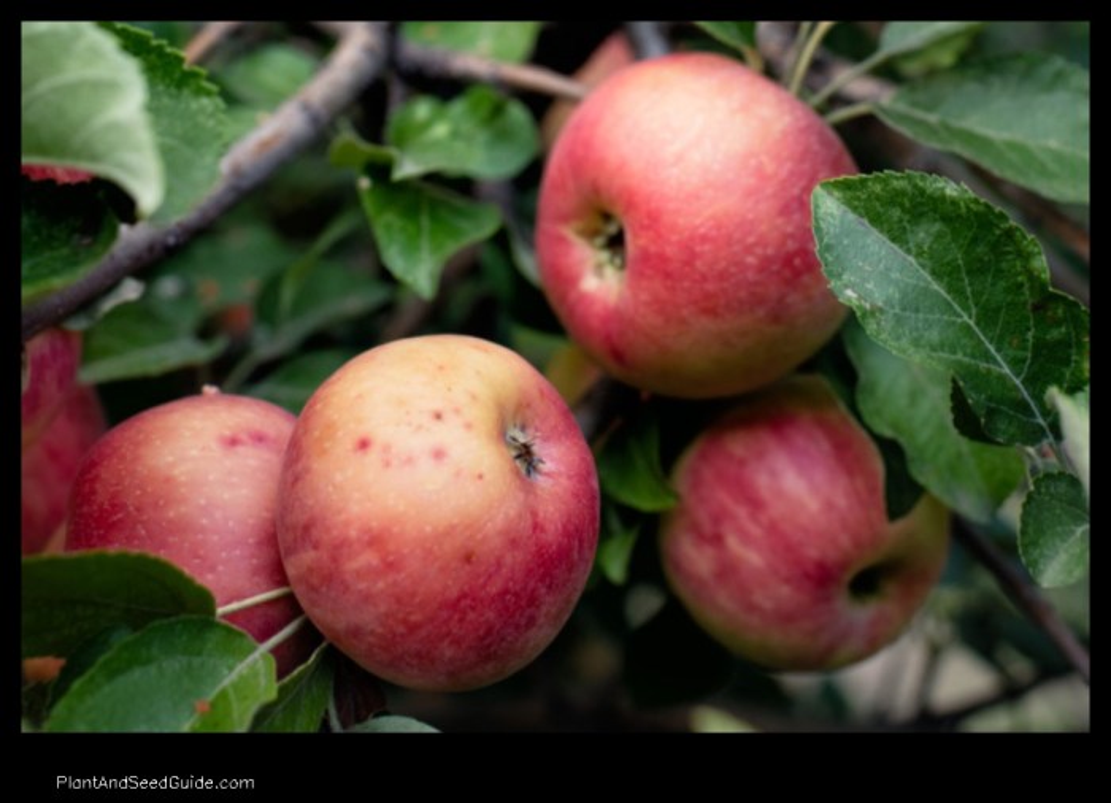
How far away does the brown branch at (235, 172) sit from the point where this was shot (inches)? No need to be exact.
around 17 inches

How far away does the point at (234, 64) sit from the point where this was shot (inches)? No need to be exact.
around 21 inches

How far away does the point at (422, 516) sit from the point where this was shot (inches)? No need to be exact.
around 14 inches

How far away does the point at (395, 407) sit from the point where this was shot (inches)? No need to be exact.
around 14 inches

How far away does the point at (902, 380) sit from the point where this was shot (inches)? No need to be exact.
around 17 inches

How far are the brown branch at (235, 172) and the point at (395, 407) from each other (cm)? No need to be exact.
around 10 centimeters

